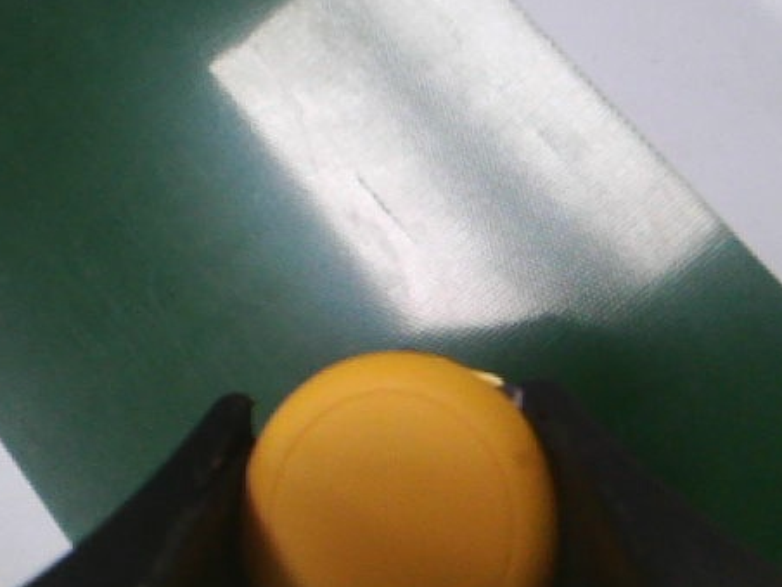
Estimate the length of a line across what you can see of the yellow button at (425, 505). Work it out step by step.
Actual size ≈ 3.4 cm
Opposite edges: (248, 505), (554, 505)
Size in pixels = 554 - 248 = 306 px
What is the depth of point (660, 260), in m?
0.175
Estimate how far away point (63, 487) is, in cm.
18.3
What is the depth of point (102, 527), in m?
0.083
